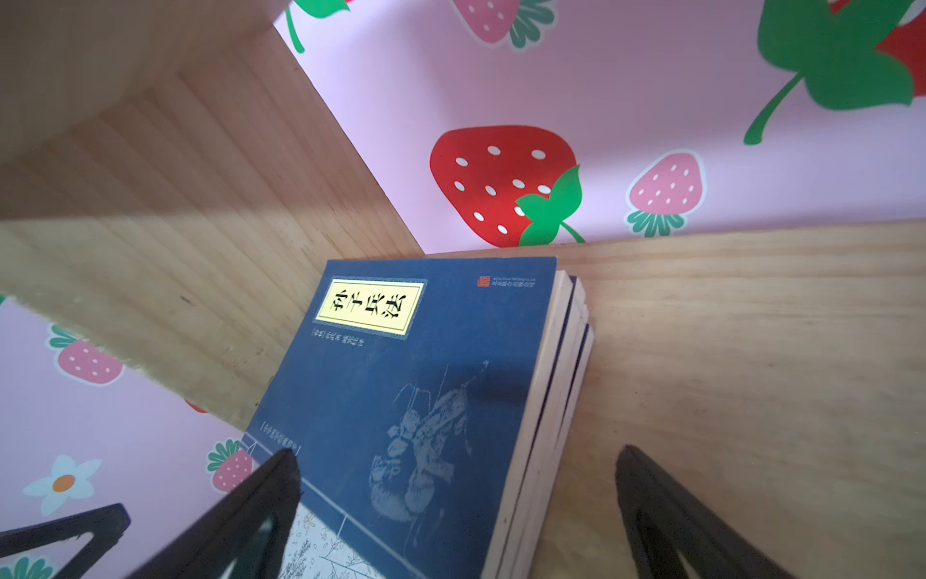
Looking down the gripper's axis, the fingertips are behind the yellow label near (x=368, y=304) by 11 cm.
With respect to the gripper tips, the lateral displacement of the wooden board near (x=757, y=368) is 13 cm right.
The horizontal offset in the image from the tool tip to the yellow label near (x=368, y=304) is 5 cm left.
